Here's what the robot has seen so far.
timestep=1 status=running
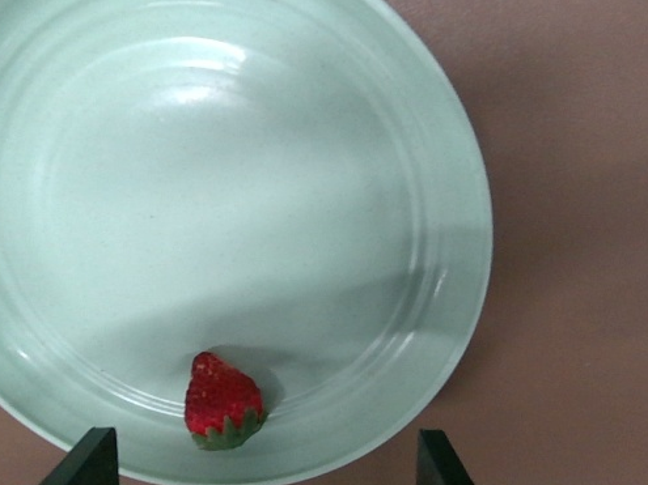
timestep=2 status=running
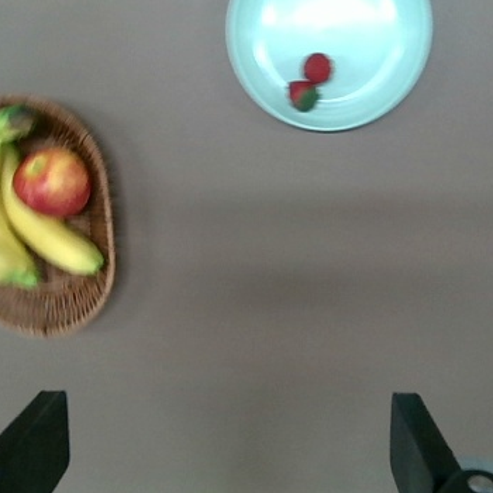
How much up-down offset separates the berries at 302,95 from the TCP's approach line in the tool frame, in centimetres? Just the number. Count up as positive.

13.1

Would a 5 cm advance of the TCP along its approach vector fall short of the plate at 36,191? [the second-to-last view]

No.

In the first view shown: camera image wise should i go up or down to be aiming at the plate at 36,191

up

